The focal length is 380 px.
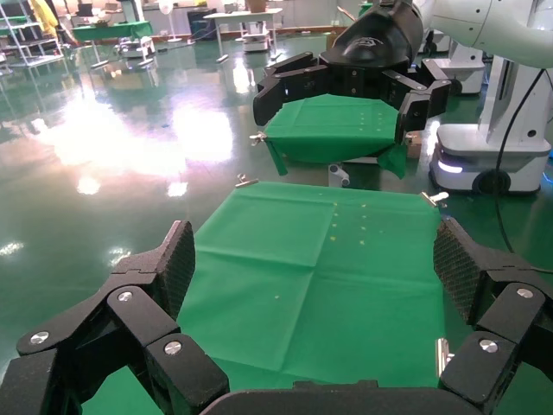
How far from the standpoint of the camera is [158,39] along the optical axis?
25.506 ft

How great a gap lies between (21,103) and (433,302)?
5417mm

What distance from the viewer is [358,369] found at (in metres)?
0.648

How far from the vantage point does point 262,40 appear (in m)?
7.026

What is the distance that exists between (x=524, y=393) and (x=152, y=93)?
4.882 meters

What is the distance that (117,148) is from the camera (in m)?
3.515

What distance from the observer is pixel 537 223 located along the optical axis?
6.959 ft

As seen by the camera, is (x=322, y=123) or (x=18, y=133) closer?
(x=322, y=123)

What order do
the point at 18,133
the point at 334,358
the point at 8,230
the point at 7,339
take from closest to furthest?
the point at 334,358
the point at 7,339
the point at 8,230
the point at 18,133

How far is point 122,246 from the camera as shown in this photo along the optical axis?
90.71 inches

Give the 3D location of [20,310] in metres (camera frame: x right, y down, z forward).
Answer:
(-1.269, 0.513, 1.888)

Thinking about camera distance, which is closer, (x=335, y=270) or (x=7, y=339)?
(x=335, y=270)

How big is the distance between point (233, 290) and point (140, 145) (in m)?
3.062

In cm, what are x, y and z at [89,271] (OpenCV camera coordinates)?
(-104.8, 35.7, 213.4)

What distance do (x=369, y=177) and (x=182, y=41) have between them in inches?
253.56

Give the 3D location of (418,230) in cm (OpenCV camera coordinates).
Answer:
(37.9, 6.1, 98.6)

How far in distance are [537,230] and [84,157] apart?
11.416 feet

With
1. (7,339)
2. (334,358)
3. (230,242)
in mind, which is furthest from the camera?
(7,339)

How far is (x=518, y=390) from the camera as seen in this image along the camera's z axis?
3.999 ft

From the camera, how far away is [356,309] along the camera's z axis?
76.6cm

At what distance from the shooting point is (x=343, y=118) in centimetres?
183.5

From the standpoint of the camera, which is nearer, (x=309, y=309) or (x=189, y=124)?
(x=309, y=309)

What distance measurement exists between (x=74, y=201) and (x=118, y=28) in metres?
5.000
